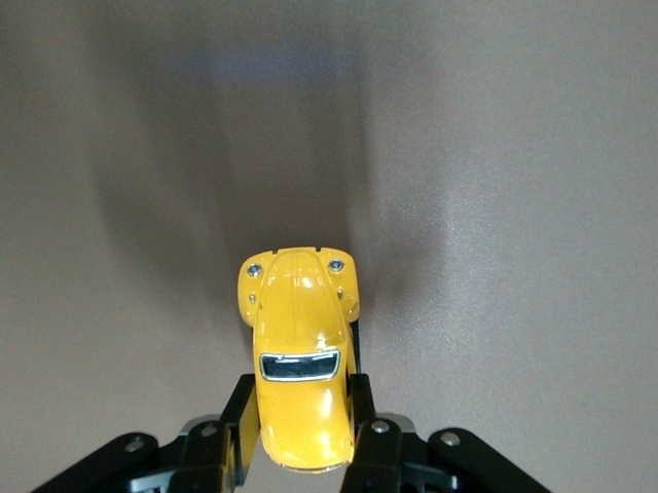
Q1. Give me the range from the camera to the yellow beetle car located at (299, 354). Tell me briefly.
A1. 5.3 inches from the camera.

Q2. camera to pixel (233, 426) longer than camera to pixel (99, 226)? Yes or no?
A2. No.

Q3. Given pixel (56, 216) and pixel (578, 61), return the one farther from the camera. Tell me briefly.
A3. Pixel (56, 216), by depth.

